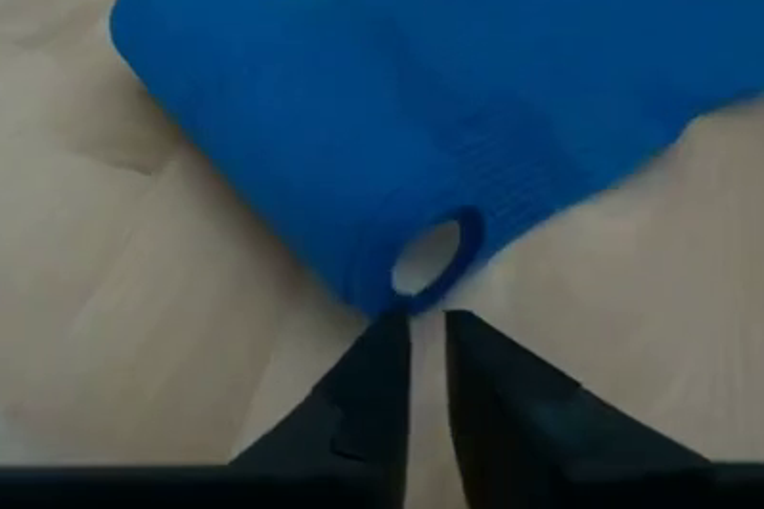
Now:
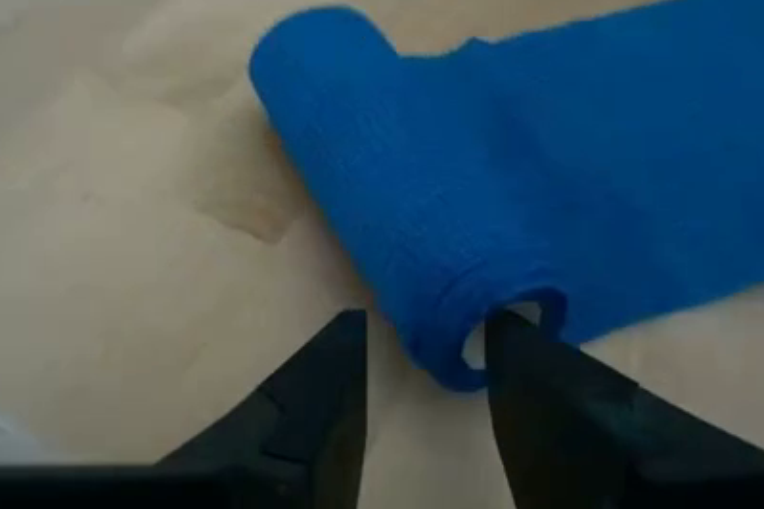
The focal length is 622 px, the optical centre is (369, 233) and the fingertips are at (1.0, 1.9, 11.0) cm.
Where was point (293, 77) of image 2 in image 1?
[160, 28]
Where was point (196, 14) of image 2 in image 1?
out of view
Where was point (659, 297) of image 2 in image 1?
[556, 192]
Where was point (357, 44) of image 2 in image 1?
out of view
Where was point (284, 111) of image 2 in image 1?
[154, 63]
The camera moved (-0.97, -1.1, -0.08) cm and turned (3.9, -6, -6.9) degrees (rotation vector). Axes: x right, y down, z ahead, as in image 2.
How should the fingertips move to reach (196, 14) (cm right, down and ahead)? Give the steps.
Same point in image 1: out of view, so can't triangulate
Depth ≈ 21.0 cm
Right of the camera = (x − centre x) × depth ÷ focal length = (196 − 369) × 21.0 ÷ 622 = -5.8 cm
Down from the camera = (y − centre y) × depth ÷ focal length = (14 − 233) × 21.0 ÷ 622 = -7.4 cm
Offset = (right, down, depth) − fingertips = (-5.8, -7.4, 21.0) − (1.0, 1.9, 11.0) = (-6.8, -9.3, 10.0) cm
If I closed now, would that point be between the fingertips? no
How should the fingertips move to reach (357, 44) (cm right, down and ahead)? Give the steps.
Same point in image 1: out of view, so can't triangulate
Depth ≈ 15.3 cm
Right of the camera = (x − centre x) × depth ÷ focal length = (357 − 369) × 15.3 ÷ 622 = -0.3 cm
Down from the camera = (y − centre y) × depth ÷ focal length = (44 − 233) × 15.3 ÷ 622 = -4.6 cm
Offset = (right, down, depth) − fingertips = (-0.3, -4.6, 15.3) − (1.0, 1.9, 11.0) = (-1.3, -6.5, 4.3) cm
If I closed now, would that point be between the fingertips? no
